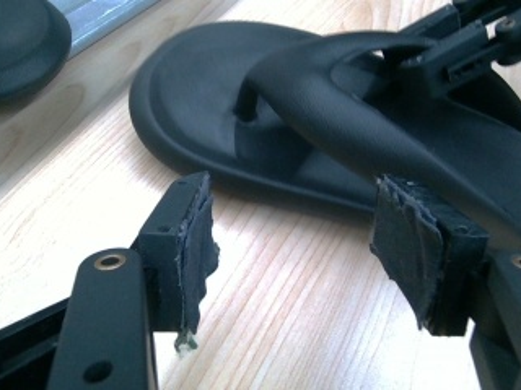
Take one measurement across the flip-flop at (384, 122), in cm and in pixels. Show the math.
Physical size ≈ 8.8 cm
Edge pixels: (360, 209), (410, 34)
Size in the image = √((410 − 360)² + (209 − 34)²) = 182 px
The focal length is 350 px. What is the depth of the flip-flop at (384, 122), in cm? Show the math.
Depth = focal length × physical size ÷ size in the image = 350 × 8.8 ÷ 182 = 16.9 cm
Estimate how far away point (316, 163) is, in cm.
18.5
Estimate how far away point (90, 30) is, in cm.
21.7
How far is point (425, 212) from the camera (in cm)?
7.9
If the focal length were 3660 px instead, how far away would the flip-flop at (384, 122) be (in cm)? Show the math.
Depth = focal length × physical size ÷ size in the image = 3660 × 8.8 ÷ 182 = 177.0 cm
